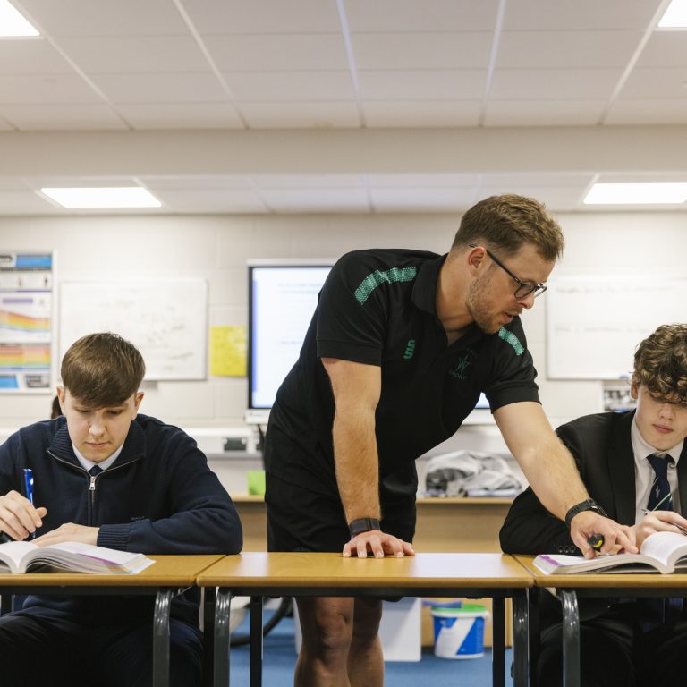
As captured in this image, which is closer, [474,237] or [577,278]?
[474,237]

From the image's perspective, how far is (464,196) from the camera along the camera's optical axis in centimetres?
471

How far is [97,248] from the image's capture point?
512 cm

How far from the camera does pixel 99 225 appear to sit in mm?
5125

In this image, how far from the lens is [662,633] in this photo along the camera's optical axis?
171 cm

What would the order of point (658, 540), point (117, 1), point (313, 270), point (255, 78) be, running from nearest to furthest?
1. point (658, 540)
2. point (117, 1)
3. point (255, 78)
4. point (313, 270)

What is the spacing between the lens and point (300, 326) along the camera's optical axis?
4941 millimetres

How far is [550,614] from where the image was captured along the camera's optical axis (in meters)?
1.79

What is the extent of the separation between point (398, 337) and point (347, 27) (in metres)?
1.83

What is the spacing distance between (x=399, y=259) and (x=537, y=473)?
54 cm

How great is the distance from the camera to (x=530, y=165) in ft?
14.0

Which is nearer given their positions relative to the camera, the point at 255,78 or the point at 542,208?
the point at 542,208

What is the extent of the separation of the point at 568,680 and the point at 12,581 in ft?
3.03

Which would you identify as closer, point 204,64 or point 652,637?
point 652,637

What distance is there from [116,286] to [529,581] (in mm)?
4032

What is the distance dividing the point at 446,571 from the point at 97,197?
3.78m

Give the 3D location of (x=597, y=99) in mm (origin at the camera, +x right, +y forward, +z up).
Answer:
(1123, 3934, 1080)

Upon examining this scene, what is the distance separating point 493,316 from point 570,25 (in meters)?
1.88

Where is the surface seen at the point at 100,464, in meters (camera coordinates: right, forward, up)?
(-0.52, 1.90, -0.26)

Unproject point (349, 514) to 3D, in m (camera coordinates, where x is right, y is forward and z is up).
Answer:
(0.01, 1.76, -0.34)

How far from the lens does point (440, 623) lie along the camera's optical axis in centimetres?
387

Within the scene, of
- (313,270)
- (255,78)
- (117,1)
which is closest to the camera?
(117,1)

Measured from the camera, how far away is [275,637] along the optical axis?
4.24 metres
